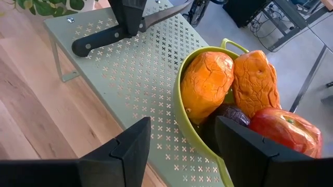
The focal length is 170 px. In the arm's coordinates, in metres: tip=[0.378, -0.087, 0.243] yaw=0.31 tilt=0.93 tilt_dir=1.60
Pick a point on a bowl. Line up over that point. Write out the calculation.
Bowl: pixel (193, 136)
Going straight down, the gripper lands at: (127, 166)
Gap right in the image ~ 0.029 m
Gap up in the image ~ 0.005 m
Image right, in the arm's axes = (cos(yaw), sin(yaw)) = (cos(0.31), sin(0.31)) = (0.952, 0.305)
Image up, in the arm's axes = (-sin(yaw), cos(yaw)) = (-0.305, 0.952)
Move = gap right * image right + gap up * image up = 0.029 * (0.952, 0.305) + 0.005 * (-0.305, 0.952) = (0.026, 0.014) m
New position = tip + move = (0.378, -0.087) + (0.026, 0.014) = (0.404, -0.073) m
Distance to move = sqrt(0.026**2 + 0.014**2) = 0.030 m
Lined up already (within 0.02 m)? 0.030 >= 0.02, so no
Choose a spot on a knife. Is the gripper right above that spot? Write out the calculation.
Knife: pixel (112, 31)
Going straight down, the gripper lands at: (127, 166)
Gap right in the image ~ -0.064 m
Gap up in the image ~ 0.141 m
Image right, in the arm's axes = (cos(yaw), sin(yaw)) = (cos(0.31), sin(0.31)) = (0.952, 0.305)
Image up, in the arm's axes = (-sin(yaw), cos(yaw)) = (-0.305, 0.952)
Move = gap right * image right + gap up * image up = -0.064 * (0.952, 0.305) + 0.141 * (-0.305, 0.952) = (-0.104, 0.115) m
New position = tip + move = (0.378, -0.087) + (-0.104, 0.115) = (0.274, 0.028) m
Distance to move = sqrt((-0.104)**2 + 0.115**2) = 0.155 m
Lined up (within 0.02 m)? 0.155 >= 0.02, so no
